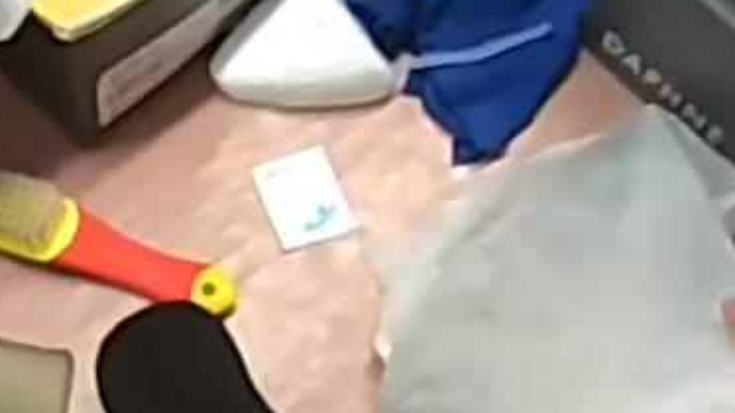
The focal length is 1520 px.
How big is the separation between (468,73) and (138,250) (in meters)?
0.178

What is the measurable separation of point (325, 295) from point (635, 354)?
7.85 inches

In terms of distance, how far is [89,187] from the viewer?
706 millimetres

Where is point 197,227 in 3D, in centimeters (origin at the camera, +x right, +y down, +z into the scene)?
(-7.9, 0.9, 70.5)

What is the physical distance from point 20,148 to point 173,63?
83 mm

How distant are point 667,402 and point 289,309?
23.6cm

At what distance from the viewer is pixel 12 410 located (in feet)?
2.130

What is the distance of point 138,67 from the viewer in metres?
0.693

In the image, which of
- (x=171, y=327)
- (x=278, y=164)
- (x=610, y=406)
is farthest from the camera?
(x=278, y=164)

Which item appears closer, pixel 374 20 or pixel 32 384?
pixel 32 384

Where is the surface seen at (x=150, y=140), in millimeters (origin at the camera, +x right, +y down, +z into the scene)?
(-103, -32, 720)

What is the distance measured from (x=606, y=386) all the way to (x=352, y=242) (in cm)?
21.5

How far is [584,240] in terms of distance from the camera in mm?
639

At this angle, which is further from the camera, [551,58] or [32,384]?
[551,58]

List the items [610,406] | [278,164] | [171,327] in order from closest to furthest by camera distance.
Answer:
1. [610,406]
2. [171,327]
3. [278,164]

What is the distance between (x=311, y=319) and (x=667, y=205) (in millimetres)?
164

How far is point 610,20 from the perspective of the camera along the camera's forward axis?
2.387 ft

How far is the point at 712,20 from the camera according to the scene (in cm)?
67.9

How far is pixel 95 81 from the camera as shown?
675mm

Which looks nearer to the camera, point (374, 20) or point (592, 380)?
point (592, 380)

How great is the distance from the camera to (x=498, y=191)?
27.57 inches

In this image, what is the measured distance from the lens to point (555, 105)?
73.8cm

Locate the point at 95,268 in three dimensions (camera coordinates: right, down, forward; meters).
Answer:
(-0.123, 0.028, 0.681)
